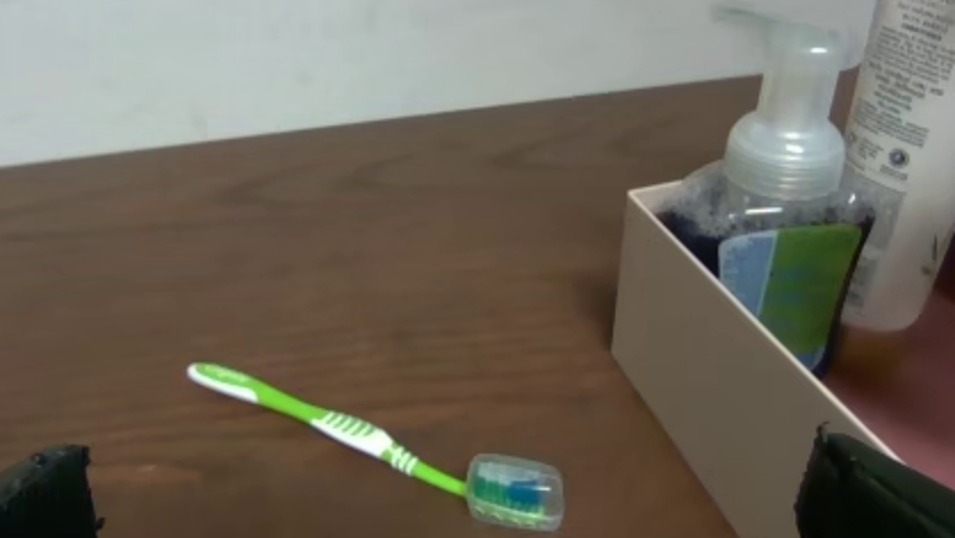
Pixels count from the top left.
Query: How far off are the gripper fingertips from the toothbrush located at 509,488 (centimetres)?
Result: 19.6 centimeters
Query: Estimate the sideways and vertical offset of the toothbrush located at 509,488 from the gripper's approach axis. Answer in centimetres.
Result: right by 3.0 centimeters / down by 14.1 centimeters
